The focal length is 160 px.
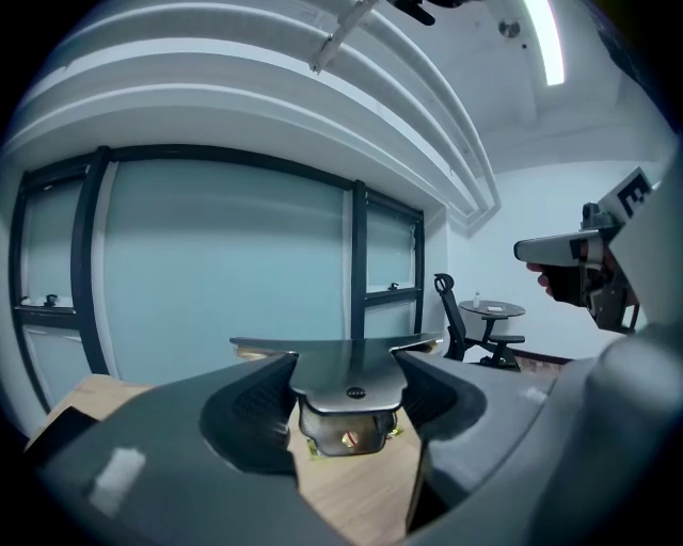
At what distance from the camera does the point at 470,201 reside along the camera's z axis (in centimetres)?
159.8

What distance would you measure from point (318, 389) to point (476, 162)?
309.2 centimetres

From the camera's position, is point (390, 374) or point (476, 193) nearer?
point (390, 374)

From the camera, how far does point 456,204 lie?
1.654m

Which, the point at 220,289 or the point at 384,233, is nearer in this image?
the point at 220,289

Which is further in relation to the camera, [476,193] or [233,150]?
[476,193]

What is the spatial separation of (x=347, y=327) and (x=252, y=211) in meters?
0.964

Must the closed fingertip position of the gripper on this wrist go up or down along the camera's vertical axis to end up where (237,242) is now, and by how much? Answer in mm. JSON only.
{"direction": "up", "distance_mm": 223}

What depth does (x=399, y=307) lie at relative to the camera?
4.955 ft

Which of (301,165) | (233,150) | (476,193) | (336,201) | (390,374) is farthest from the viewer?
(476,193)

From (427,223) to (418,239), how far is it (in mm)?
197

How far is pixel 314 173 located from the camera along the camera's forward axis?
90.6cm

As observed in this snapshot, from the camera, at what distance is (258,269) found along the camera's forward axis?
798mm

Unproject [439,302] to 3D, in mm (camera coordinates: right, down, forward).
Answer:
(952, 268, 1461)

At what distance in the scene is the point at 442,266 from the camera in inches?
56.30

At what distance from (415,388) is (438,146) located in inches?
52.56

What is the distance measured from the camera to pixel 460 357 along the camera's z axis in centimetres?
98.2

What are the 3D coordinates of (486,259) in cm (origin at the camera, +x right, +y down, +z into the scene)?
(193.2, -21.8, 176.2)

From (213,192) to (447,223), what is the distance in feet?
6.041

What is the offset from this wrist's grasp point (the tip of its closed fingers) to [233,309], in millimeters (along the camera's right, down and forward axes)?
(-578, 123, 614)

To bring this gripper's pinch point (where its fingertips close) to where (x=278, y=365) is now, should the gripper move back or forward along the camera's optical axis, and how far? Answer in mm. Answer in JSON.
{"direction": "back", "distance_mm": 39}

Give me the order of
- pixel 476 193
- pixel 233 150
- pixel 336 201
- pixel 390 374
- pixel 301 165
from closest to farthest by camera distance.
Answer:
pixel 390 374 < pixel 233 150 < pixel 301 165 < pixel 336 201 < pixel 476 193

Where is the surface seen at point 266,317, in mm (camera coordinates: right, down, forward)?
(-429, 231, 824)

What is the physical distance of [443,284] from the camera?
1180mm

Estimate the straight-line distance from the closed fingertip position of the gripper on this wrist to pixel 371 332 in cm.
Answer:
128.4

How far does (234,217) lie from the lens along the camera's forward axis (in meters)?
0.708

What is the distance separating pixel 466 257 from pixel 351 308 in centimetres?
189.2
